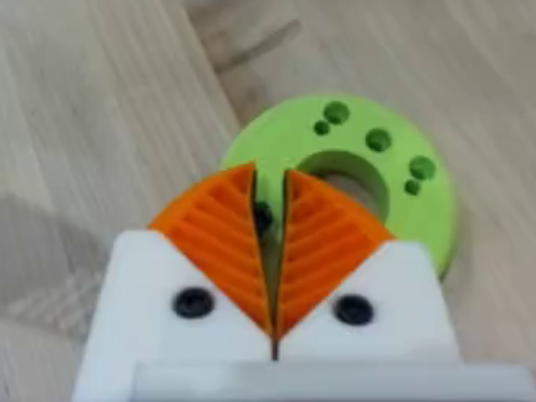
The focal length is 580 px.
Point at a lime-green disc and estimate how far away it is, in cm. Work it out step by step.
Pixel: (323, 134)
Endpoints: (243, 129), (454, 204)
Apparent size = √((454 − 243)² + (204 − 129)²) = 224 px
Actual size ≈ 8.0 cm
Distance from the camera = focal length × actual size ÷ apparent size = 580 × 8.0 ÷ 224 = 20.7 cm
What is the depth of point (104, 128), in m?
0.269
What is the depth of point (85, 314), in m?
0.241
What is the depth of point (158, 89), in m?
0.271
